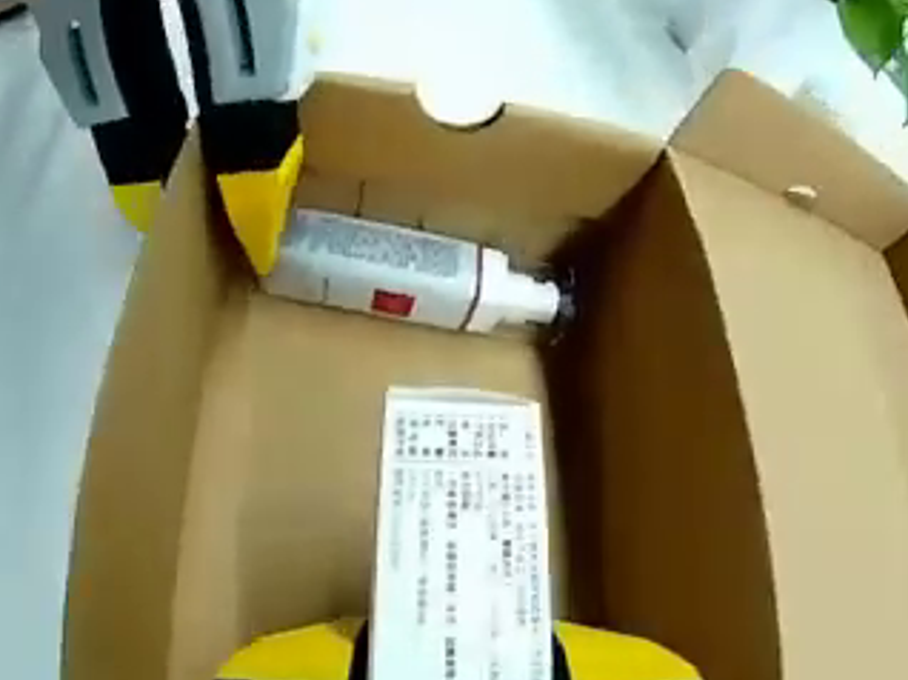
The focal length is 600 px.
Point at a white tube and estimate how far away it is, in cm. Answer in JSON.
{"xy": [341, 261], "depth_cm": 19.8}
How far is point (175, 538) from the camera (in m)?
0.159
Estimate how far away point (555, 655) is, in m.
0.094
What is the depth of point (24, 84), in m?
0.237
